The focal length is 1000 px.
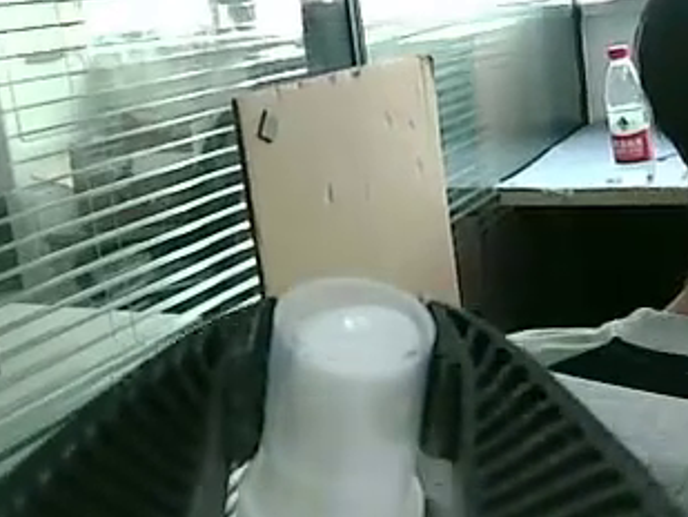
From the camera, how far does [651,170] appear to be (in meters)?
1.844

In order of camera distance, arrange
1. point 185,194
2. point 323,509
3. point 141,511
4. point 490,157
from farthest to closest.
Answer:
point 490,157 → point 185,194 → point 323,509 → point 141,511

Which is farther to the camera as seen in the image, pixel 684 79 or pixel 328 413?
pixel 684 79

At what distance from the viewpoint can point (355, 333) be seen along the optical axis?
0.130m

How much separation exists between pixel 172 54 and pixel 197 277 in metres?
0.262

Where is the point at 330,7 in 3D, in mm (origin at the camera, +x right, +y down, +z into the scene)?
(-20, -356, 1405)

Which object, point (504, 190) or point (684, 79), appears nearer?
point (684, 79)

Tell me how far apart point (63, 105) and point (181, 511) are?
0.975m

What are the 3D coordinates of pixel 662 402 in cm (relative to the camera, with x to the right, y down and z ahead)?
(14.0, 6.3, 44.6)

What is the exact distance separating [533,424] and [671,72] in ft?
1.640

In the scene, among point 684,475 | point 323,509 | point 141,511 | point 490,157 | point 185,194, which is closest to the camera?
point 141,511

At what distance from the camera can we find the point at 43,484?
0.314 ft

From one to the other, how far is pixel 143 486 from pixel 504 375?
42mm

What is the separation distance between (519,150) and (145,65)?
1046 mm

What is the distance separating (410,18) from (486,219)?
441 mm

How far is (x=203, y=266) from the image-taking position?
1205 mm

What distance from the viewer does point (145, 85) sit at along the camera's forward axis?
111.0 cm

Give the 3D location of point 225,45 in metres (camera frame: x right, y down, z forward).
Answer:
(-0.146, -0.262, 1.224)

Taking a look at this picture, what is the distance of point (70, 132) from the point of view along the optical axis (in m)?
1.027

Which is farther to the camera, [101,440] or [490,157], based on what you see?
[490,157]

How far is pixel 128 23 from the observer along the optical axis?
1.083 m

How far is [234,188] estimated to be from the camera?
4.083 ft

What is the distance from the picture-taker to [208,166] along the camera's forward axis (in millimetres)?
1203
